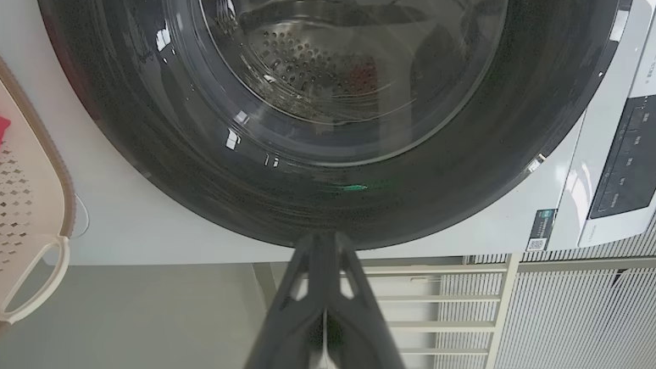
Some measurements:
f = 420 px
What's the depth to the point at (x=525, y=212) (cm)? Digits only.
48.3
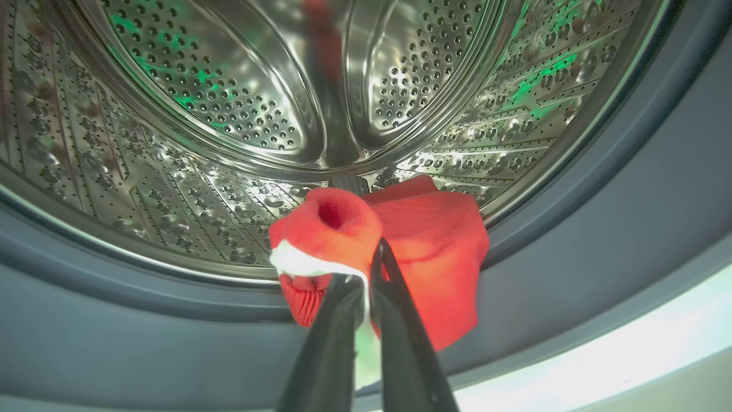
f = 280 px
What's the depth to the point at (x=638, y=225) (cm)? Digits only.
9.3
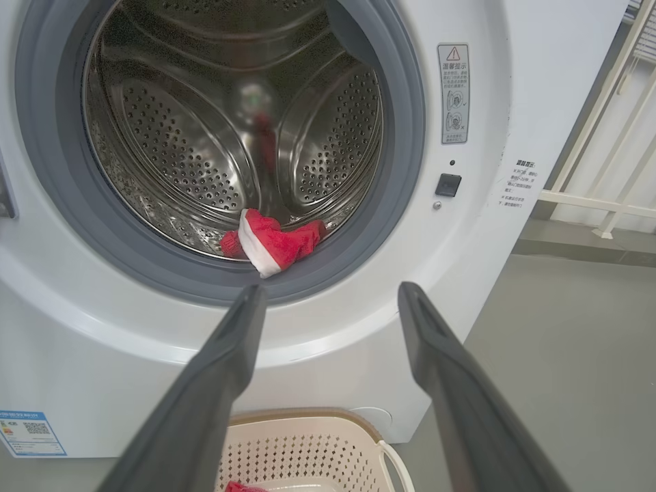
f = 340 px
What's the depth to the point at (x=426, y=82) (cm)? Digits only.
28.7
